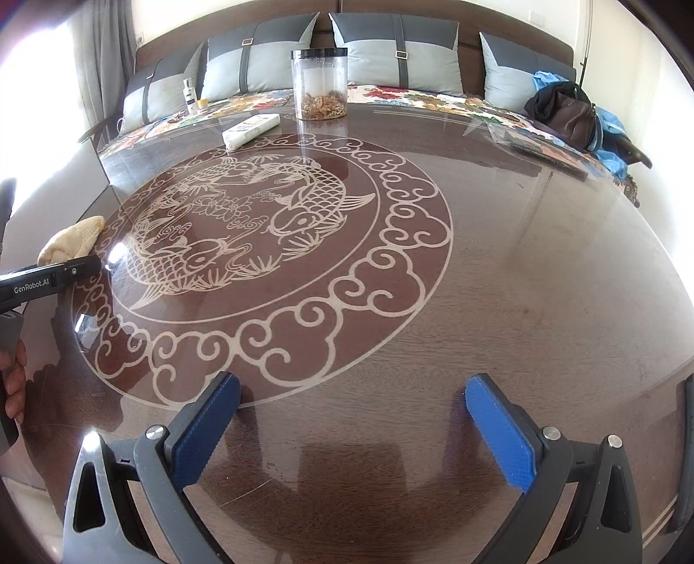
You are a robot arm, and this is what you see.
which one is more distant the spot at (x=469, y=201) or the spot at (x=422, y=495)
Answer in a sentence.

It would be the spot at (x=469, y=201).

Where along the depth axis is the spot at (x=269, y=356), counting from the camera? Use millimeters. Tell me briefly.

Approximately 123 mm.

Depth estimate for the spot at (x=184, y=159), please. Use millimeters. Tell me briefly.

280 mm or so.

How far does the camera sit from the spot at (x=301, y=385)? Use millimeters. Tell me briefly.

About 115 mm from the camera.

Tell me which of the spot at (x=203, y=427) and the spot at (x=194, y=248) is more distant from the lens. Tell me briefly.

The spot at (x=194, y=248), by depth.

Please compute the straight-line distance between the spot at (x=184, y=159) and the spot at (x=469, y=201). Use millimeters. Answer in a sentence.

I get 359 mm.

